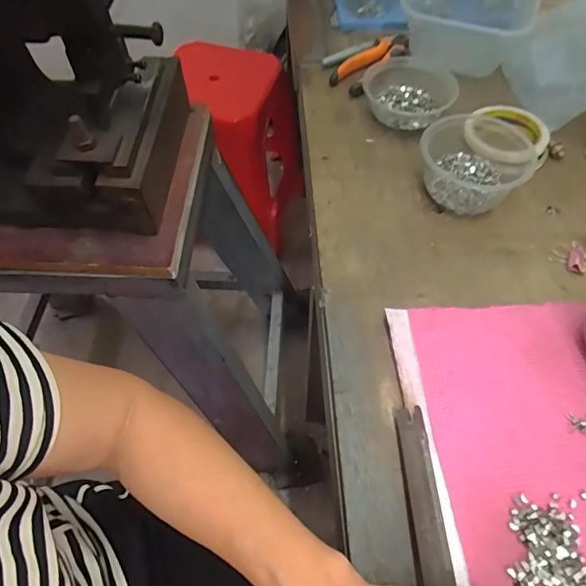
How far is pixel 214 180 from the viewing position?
0.718 m

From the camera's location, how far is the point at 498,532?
32.9 cm

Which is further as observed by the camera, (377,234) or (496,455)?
(377,234)

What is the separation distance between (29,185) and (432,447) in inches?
18.29

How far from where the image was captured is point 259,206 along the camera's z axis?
115.4 cm

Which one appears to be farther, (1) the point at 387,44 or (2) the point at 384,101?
(1) the point at 387,44

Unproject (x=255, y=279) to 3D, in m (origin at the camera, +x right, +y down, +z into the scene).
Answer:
(-0.086, -0.030, 1.054)

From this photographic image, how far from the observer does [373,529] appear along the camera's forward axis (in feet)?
1.128

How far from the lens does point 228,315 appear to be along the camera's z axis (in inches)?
49.59

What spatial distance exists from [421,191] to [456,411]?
0.257 meters

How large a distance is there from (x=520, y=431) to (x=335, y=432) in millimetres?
148

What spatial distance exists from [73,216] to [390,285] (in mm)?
360

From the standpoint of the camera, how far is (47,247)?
51.9 cm

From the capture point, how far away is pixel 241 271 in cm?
102.5

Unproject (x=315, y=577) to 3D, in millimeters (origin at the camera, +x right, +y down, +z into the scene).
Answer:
(14, 176, 282)

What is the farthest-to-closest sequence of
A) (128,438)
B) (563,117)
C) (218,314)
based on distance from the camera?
(218,314) > (563,117) > (128,438)

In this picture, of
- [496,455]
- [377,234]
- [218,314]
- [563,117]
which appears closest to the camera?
[496,455]

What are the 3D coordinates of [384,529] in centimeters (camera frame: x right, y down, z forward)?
(6.9, 17.9, 34.4)

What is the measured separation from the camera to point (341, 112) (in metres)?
0.599

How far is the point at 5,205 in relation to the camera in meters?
0.508

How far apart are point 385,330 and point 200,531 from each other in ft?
0.742
